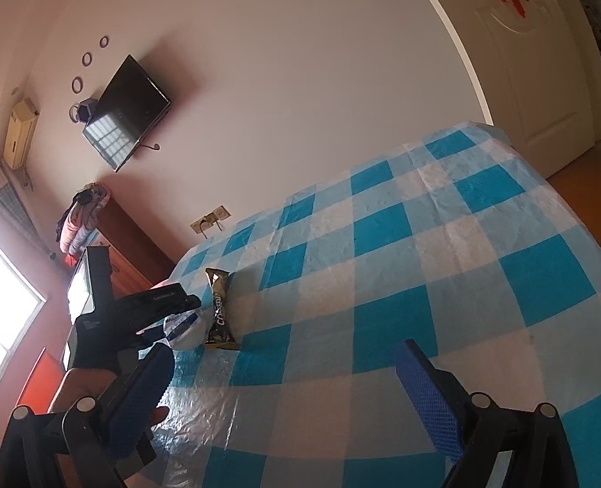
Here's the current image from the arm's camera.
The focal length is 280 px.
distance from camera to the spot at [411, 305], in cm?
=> About 17.4cm from the camera.
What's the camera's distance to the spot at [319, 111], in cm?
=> Approximately 122.8cm.
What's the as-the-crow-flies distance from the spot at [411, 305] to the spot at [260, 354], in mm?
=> Somewhere around 130mm.
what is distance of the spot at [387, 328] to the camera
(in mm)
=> Roughly 171mm from the viewpoint.
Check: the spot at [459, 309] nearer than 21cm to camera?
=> yes
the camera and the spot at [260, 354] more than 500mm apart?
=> no
